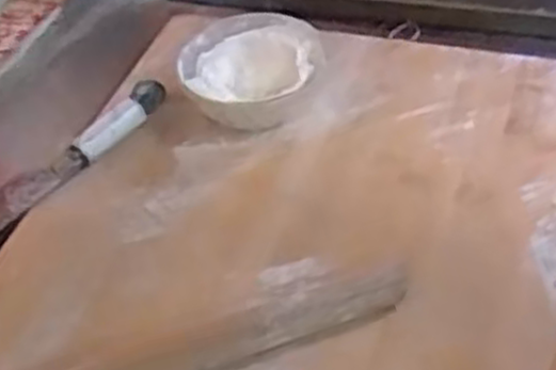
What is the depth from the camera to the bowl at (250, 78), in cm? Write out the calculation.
Edges: (175, 65), (324, 65)
Real size across the view ≈ 12.2 cm
Size in pixels = 324 − 175 = 149 px
Focal length ≈ 840 px
Depth = focal length × real size ÷ size in pixels = 840 × 12.2 ÷ 149 = 68.8 cm
